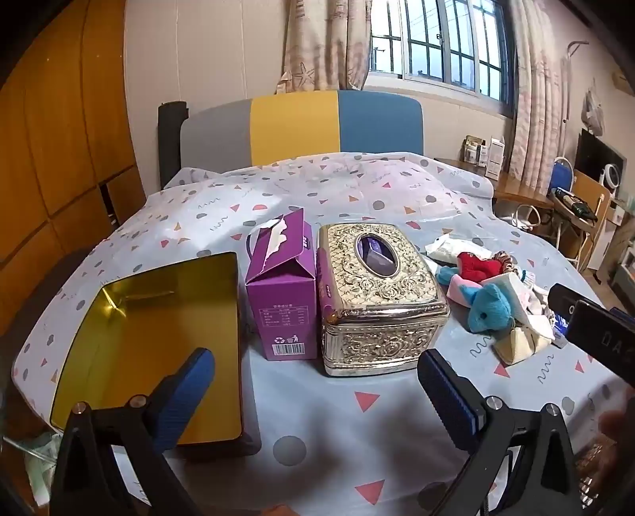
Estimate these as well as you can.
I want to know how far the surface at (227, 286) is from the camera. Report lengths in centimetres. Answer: Around 37.4 centimetres.
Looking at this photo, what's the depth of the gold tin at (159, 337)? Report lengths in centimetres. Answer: Roughly 29.3 centimetres.
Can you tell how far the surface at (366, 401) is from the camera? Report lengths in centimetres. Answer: The depth is 22.5 centimetres.
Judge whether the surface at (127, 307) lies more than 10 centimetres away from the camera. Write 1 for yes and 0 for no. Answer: 1
